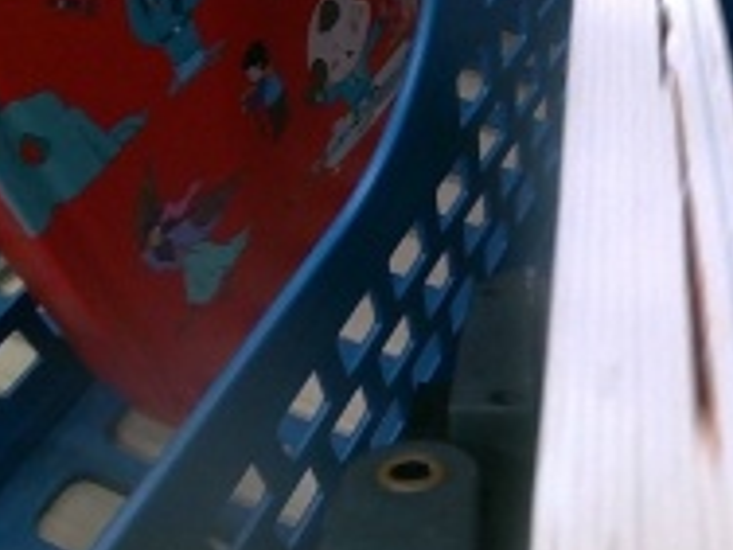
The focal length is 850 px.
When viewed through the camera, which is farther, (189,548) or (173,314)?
(173,314)

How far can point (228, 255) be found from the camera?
205mm

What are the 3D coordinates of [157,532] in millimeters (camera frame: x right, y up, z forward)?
(-21, -27, 95)

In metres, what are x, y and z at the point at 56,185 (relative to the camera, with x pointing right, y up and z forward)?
(-0.051, 0.015, 0.156)

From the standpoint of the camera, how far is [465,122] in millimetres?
157

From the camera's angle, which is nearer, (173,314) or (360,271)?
(360,271)

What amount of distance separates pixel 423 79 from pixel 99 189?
0.216ft

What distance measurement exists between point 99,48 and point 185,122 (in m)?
0.03

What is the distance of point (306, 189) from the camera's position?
0.737ft

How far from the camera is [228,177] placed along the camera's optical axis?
0.20m

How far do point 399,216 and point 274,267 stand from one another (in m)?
0.09

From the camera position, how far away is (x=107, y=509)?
0.20 metres

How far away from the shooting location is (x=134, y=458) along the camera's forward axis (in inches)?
8.23

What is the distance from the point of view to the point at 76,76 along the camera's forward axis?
15.3 cm

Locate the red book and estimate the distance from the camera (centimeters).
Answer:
(157, 76), 16.9 centimeters

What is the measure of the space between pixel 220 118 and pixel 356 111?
56 millimetres

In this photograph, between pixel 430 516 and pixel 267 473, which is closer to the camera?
pixel 430 516

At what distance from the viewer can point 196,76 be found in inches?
6.99
